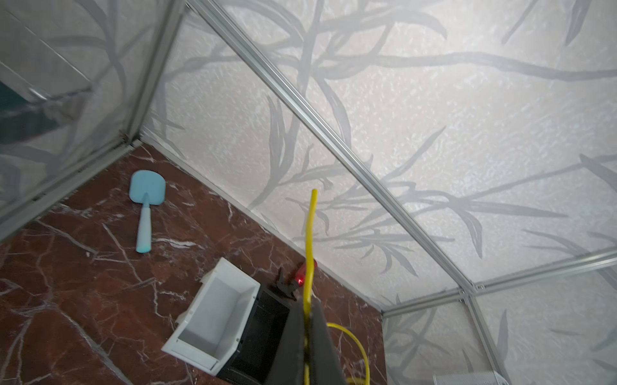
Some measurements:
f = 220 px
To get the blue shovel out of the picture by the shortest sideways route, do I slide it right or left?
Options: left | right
left
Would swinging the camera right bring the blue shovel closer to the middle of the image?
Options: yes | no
no
